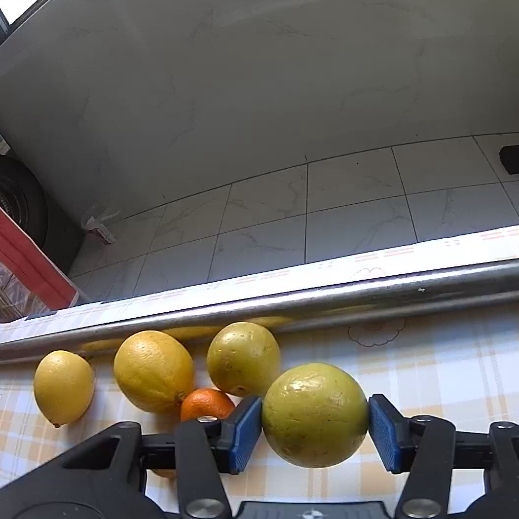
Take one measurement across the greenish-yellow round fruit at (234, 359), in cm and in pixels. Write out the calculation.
Real size ≈ 4.5 cm
Opposite edges: (206, 359), (280, 359)
Size in pixels = 280 − 206 = 74 px
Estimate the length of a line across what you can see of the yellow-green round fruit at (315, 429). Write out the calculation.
Real size ≈ 3.9 cm
Opposite edges: (315, 362), (315, 467)
Size in pixels = 467 − 362 = 105 px
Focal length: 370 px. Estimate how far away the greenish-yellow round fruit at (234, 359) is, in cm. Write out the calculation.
Depth = focal length × real size / size in pixels = 370 × 4.5 / 74 = 22.5 cm
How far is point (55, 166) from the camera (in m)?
1.147
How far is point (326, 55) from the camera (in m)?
0.886
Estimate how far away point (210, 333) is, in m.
0.254
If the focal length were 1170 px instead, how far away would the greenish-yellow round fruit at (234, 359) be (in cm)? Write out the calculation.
Depth = focal length × real size / size in pixels = 1170 × 4.5 / 74 = 71.1 cm
